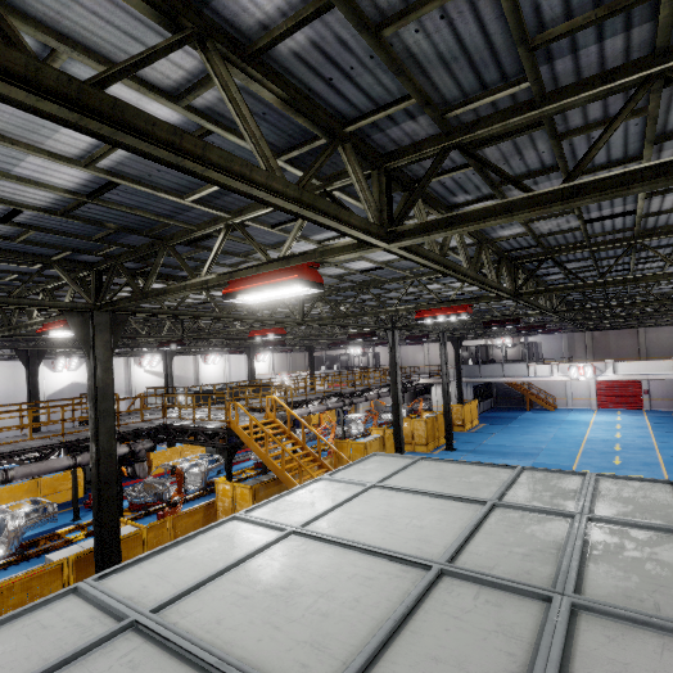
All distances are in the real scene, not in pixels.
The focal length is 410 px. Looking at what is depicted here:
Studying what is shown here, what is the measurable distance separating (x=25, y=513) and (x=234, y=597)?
17.1 m

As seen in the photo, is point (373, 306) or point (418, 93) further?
point (373, 306)

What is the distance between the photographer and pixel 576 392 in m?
43.7

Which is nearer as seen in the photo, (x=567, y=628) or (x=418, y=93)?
(x=567, y=628)

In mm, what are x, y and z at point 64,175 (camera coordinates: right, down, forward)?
(-3530, -2081, 5346)

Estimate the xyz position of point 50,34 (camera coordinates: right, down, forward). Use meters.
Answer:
(-2.13, -2.24, 3.10)

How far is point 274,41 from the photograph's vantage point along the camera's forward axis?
10.8 ft

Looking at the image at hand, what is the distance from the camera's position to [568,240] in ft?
33.6

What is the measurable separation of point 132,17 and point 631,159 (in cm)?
625

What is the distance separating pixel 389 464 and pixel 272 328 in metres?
9.72

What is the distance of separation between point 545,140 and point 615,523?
4.70m

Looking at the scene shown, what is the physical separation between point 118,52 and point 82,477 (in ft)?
78.7

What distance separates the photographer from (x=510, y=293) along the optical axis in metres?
11.2

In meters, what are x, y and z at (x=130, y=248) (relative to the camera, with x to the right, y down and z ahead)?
(-4.24, -1.79, 8.42)

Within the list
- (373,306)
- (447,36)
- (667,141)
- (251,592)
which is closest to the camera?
(447,36)

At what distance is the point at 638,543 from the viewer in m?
4.31

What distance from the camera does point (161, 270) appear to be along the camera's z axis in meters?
10.7

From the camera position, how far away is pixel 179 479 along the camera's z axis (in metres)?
17.0

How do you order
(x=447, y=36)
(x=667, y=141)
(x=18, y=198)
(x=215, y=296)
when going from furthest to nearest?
(x=215, y=296) → (x=18, y=198) → (x=667, y=141) → (x=447, y=36)

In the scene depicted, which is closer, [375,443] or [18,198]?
[18,198]

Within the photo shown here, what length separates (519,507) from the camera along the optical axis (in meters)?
5.38

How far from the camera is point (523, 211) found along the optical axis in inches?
173

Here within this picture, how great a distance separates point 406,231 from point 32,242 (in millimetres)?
7190
